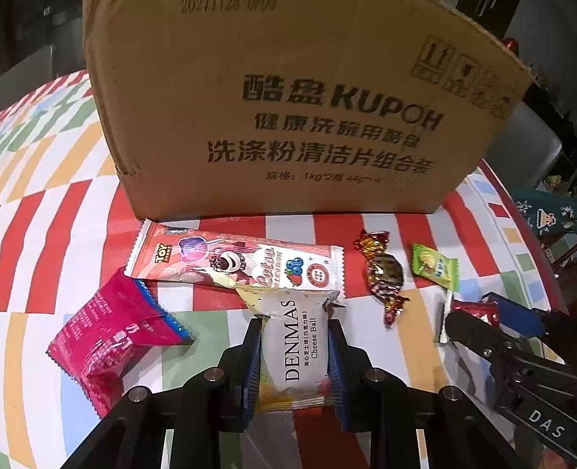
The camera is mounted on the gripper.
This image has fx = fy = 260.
Q1. Does pixel (165,260) sit beyond the 20 cm mark from the camera? Answer yes or no.
A1. no

Q2. distance pixel (256,320) and pixel (279,370)
A2. ~2.6 cm

Q3. camera to pixel (279,370) distance pls
A3. Approximately 9.6 cm.

